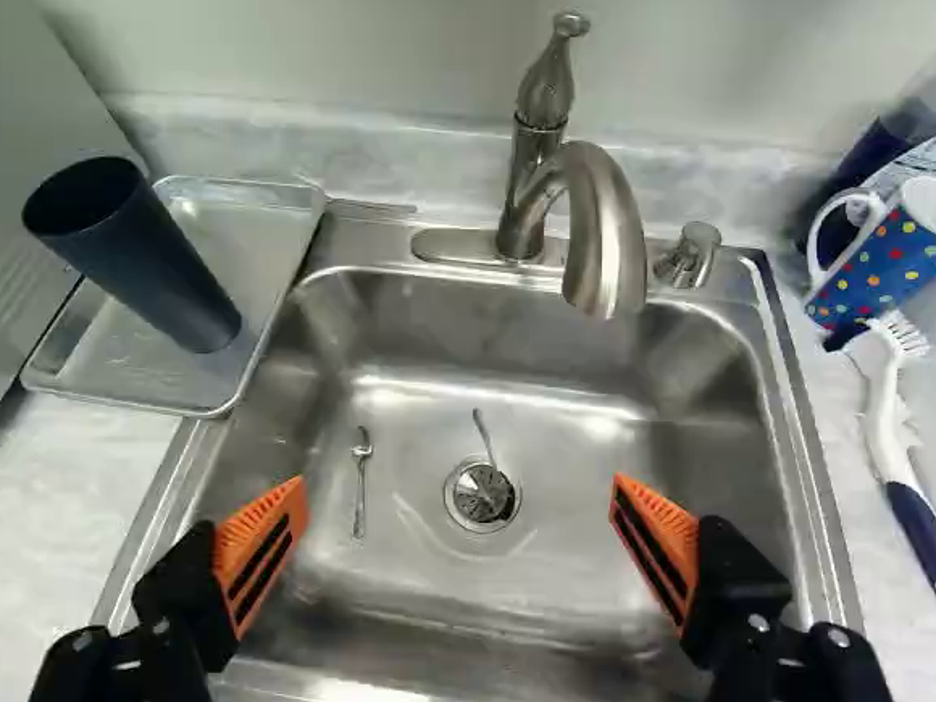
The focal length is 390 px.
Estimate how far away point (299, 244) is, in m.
0.477
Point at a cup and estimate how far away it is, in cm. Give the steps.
Pixel: (173, 288)
Edge pixels: (111, 294), (170, 217)
Apparent size = sqrt((170 - 111)^2 + (294 - 217)^2) = 97 px
Actual size ≈ 8.1 cm
Depth = focal length * actual size / apparent size = 390 * 8.1 / 97 = 32.6 cm
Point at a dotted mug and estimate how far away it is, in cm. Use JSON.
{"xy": [857, 276], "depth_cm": 37.6}
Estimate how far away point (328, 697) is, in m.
0.289
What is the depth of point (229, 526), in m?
0.138
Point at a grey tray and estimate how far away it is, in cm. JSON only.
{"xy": [102, 355], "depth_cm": 41.2}
